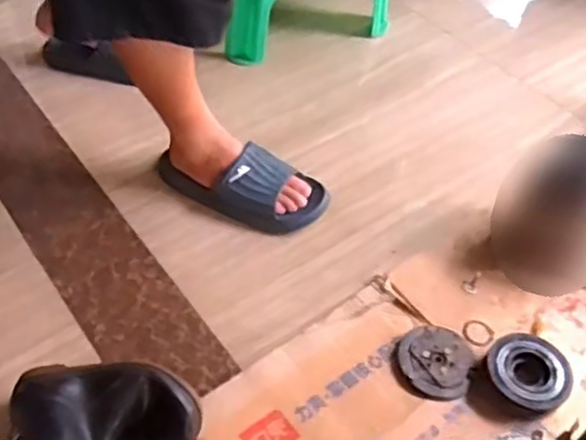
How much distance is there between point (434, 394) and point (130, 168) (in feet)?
2.080

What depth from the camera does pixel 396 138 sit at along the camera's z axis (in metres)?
1.269

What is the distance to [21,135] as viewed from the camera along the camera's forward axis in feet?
4.101

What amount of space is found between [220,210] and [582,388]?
23.04 inches

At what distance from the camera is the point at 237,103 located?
1.278m

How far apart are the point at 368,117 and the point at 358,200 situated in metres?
0.230

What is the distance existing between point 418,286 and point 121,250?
0.458m

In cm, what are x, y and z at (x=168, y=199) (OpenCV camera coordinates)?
(-21.2, -3.5, 114.5)

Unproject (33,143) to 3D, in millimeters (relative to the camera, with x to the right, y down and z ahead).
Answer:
(-490, -145, 1243)

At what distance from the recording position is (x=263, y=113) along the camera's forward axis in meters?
1.272

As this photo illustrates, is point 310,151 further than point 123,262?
Yes

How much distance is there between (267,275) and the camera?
41.03 inches

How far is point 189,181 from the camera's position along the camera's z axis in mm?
1159

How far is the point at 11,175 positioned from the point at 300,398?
0.664 metres

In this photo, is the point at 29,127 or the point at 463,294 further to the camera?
the point at 29,127

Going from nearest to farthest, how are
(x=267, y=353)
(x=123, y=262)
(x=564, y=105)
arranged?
(x=267, y=353), (x=123, y=262), (x=564, y=105)

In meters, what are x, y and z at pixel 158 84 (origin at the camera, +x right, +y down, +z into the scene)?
(-0.203, -0.204, 1.010)

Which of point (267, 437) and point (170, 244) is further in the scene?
point (170, 244)

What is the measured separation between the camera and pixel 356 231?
1.100 metres

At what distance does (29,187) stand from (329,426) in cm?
66.8

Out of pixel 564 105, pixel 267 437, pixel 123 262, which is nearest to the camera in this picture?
pixel 267 437

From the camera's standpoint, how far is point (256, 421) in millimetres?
864

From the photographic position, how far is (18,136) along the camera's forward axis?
49.13 inches
